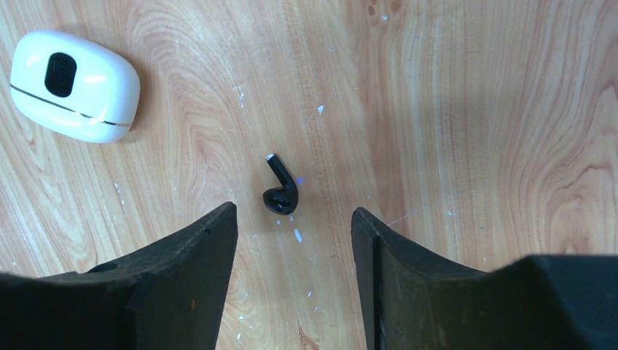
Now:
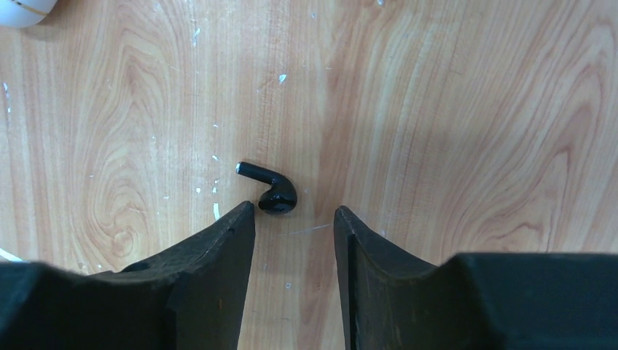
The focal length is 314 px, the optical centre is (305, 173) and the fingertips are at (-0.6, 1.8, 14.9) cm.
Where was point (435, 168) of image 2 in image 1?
[480, 142]
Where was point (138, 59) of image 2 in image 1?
[202, 132]
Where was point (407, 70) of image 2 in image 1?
[427, 66]
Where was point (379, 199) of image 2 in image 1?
[436, 185]
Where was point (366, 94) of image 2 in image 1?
[397, 98]
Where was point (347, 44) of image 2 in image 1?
[367, 63]
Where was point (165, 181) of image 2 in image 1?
[250, 222]
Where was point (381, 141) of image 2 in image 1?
[423, 134]
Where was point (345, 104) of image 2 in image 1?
[380, 113]
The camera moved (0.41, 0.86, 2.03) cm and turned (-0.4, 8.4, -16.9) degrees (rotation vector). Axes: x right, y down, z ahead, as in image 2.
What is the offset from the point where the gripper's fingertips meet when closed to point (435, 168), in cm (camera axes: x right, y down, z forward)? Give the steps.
Same point in image 1: (480, 142)
Lens distortion: small
With the camera's turn undone = (480, 142) rotated by (0.4, -8.4, 16.9) degrees = (426, 184)
Disparity in y = 184 − 168 = 16 px
Pixels from centre = 184 − 173 = 11 px
Depth = (focal length × move down − pixels from centre × move ahead) / disparity = (314 × 0.86 − 11 × 2.03) / 16 = (270.04 − 22.33) / 16 = 247.71 / 16 = 15.5 cm
Right of the camera = (x − centre x) × depth / focal length = (435 − 305) × 15.5 / 314 = 6.4 cm
Down from the camera = (y − centre y) × depth / focal length = (168 − 173) × 15.5 / 314 = -0.2 cm
From the fingertips = (right, down, depth) − fingertips = (6.4, -0.2, 15.5) − (-0.6, 1.8, 14.9) = (7.0, -2.0, 0.6) cm
Between the fingers? no
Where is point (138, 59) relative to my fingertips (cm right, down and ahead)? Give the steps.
Same point in image 1: (202, 132)
Lens distortion: small
With the camera's turn undone = (202, 132) rotated by (0.4, -8.4, 16.9) degrees = (167, 90)
Disparity in y = 90 − 59 = 31 px
Pixels from centre = 90 − 173 = -83 px
Depth = (focal length × move down − pixels from centre × move ahead) / disparity = (314 × 0.86 − (-83) × 2.03) / 31 = (270.04 − (-168.49)) / 31 = 438.53 / 31 = 14.1 cm
Right of the camera = (x − centre x) × depth / focal length = (138 − 305) × 14.1 / 314 = -7.5 cm
Down from the camera = (y − centre y) × depth / focal length = (59 − 173) × 14.1 / 314 = -5.1 cm
From the fingertips = (right, down, depth) − fingertips = (-7.5, -5.1, 14.1) − (-0.6, 1.8, 14.9) = (-6.9, -6.9, -0.8) cm
Between the fingers? no
